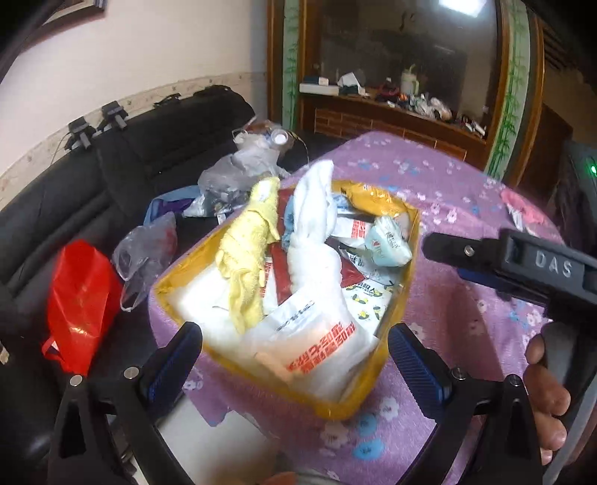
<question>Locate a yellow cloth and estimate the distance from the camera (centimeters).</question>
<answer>250,253, 20 centimeters</answer>
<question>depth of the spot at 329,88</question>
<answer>Approximately 112 centimeters.</answer>
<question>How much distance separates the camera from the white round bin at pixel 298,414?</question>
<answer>I'd need a view that shows the white round bin, and this one doesn't.</answer>
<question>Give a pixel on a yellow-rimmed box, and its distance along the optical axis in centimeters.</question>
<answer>405,299, 18 centimeters</answer>
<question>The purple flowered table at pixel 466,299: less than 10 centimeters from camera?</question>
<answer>no</answer>
